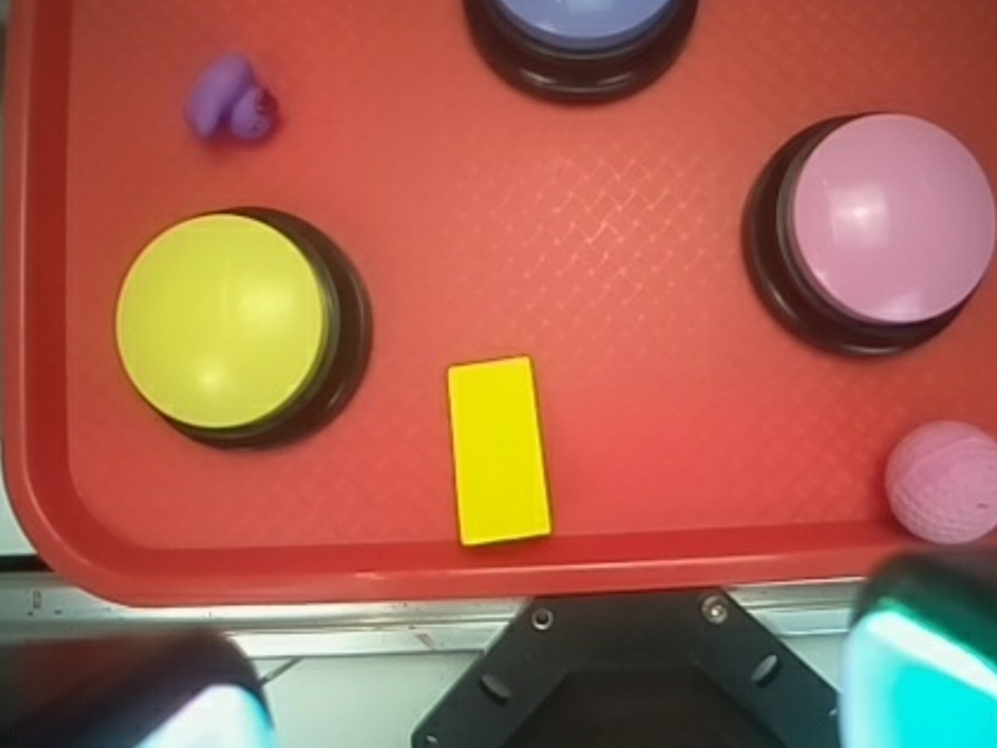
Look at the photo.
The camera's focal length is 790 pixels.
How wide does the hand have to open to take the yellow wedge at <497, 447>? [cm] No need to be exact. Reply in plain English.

From the image, the width of the yellow wedge at <497, 447> is estimated at 3 centimeters.

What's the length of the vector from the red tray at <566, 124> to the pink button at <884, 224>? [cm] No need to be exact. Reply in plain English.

Taking depth into account, the red tray at <566, 124> and the pink button at <884, 224> are 12 centimeters apart.

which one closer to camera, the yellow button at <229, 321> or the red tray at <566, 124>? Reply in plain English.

Weighing the yellow button at <229, 321> against the red tray at <566, 124> for camera distance, the nearer is the yellow button.

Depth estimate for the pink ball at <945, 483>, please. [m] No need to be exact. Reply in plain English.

In this image, the depth of the pink ball at <945, 483> is roughly 0.25 meters.

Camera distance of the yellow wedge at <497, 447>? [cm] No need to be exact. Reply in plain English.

Along the camera's viewing axis, the yellow wedge at <497, 447> is 26 centimeters out.

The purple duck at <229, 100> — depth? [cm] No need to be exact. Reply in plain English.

Looking through the camera, the purple duck at <229, 100> is about 26 centimeters away.

